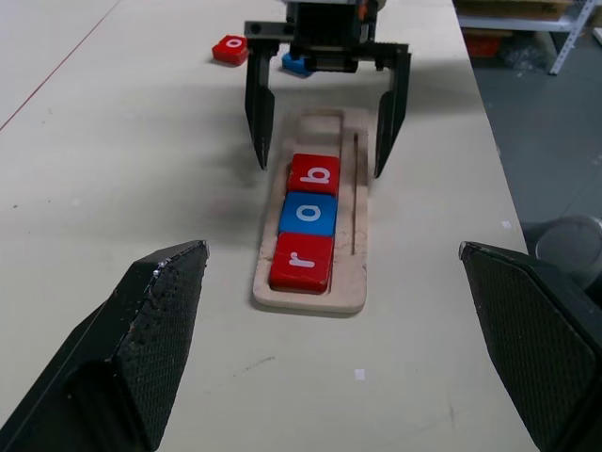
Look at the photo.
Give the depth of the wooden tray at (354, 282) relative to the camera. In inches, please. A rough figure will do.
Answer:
8 inches.
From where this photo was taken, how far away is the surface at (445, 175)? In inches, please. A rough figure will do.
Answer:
10 inches.
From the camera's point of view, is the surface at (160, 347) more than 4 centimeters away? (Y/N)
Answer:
Y.
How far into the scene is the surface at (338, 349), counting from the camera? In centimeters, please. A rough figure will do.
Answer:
18 centimeters.
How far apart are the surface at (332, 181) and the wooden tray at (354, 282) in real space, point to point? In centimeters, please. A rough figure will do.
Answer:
7 centimeters.
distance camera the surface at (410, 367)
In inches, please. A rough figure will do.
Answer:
7 inches.
